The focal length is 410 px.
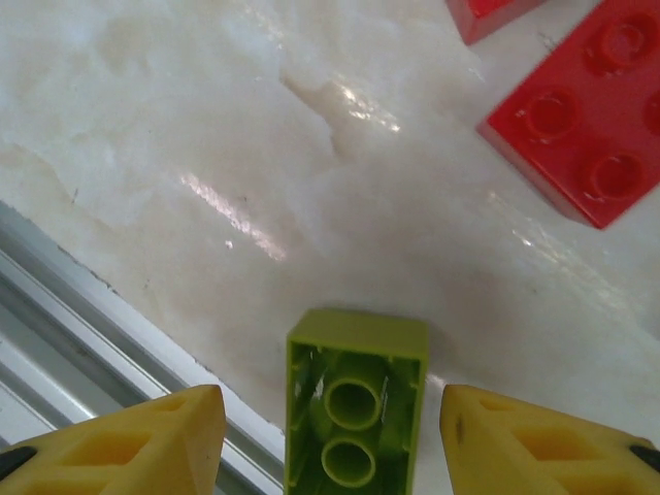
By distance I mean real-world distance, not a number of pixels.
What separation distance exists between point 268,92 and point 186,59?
25mm

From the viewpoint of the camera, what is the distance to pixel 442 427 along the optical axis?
0.092m

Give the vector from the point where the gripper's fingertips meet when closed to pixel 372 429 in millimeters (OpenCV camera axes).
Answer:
(10, 8, 6)

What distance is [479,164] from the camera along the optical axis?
0.097 meters

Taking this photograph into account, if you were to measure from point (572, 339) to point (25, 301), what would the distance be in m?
0.171

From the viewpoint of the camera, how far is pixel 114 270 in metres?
0.126

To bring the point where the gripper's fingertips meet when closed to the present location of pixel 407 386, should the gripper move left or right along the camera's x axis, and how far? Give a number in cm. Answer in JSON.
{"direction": "right", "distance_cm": 1.8}

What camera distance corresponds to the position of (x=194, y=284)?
0.397 feet

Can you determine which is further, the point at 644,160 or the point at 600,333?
the point at 600,333

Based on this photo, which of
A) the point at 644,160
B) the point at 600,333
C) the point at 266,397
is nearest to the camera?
the point at 644,160

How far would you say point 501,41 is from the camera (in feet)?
0.299

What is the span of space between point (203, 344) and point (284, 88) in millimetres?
79

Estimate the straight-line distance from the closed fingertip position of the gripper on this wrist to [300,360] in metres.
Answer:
0.013

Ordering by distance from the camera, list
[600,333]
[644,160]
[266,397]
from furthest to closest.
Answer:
[266,397], [600,333], [644,160]

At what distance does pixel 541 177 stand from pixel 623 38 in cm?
2.7

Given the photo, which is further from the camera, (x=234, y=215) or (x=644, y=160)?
(x=234, y=215)

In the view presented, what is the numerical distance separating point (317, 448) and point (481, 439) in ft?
0.174

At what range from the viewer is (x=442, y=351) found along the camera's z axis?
10.9 cm

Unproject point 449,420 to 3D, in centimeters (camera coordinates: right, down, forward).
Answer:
(2.6, 3.7, 8.8)

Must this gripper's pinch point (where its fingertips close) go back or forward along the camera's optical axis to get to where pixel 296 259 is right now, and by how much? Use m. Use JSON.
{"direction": "forward", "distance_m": 0.019}

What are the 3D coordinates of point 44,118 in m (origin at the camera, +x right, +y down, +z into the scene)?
(-0.086, -0.040, 0.121)

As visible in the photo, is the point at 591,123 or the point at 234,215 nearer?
the point at 591,123

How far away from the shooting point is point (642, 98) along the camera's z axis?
0.233 ft

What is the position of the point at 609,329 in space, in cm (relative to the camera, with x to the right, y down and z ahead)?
(6.9, 1.9, 9.9)

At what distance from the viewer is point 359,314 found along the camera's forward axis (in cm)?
11.1

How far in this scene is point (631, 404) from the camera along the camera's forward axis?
10.1 cm
